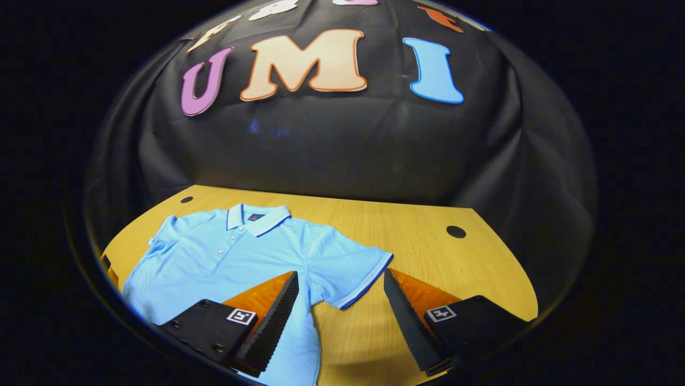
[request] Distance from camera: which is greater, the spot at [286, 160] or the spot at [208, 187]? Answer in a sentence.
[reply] In this photo, of the spot at [286, 160] and the spot at [208, 187], the more distant one is the spot at [208, 187].
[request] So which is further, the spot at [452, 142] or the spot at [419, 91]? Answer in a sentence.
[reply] Of the spot at [452, 142] and the spot at [419, 91], the camera is farther from the spot at [452, 142].
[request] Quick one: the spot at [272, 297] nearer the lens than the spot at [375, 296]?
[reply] yes
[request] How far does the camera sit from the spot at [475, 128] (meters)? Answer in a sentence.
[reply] In this image, the depth of the spot at [475, 128] is roughly 0.359 m.
